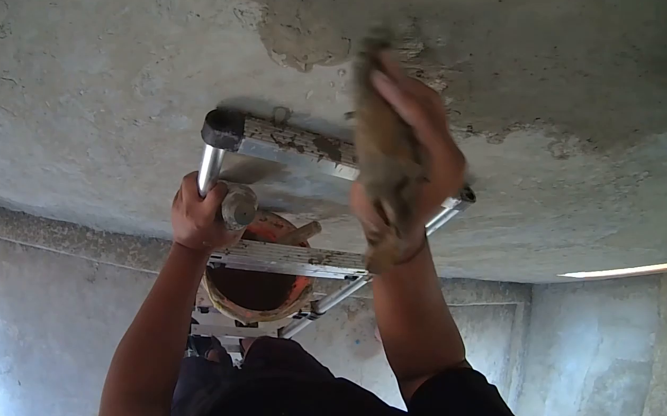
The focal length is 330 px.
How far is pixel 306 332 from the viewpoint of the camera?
6.595 feet

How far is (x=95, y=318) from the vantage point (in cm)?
150.2

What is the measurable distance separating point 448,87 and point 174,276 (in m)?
0.417

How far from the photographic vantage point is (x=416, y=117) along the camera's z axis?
19.2cm

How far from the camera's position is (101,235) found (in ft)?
4.957

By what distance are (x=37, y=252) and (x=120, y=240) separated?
1.914ft

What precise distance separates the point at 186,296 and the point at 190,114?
24.9 centimetres

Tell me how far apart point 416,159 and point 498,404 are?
34.8cm

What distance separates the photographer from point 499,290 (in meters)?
2.997

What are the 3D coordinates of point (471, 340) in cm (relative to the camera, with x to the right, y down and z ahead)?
(143.8, 133.0, 293.3)

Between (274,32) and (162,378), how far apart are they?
388 millimetres

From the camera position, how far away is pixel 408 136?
0.645 ft

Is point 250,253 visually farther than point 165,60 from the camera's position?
Yes

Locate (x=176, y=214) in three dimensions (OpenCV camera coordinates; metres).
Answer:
(-0.226, 0.008, 0.434)

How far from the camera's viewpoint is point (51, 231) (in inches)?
53.51

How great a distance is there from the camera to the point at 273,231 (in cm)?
84.4

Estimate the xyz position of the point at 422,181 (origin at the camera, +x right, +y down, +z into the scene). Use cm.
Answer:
(5.8, -1.8, 20.7)

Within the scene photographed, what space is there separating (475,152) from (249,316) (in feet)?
1.719

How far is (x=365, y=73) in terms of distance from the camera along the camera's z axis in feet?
0.619
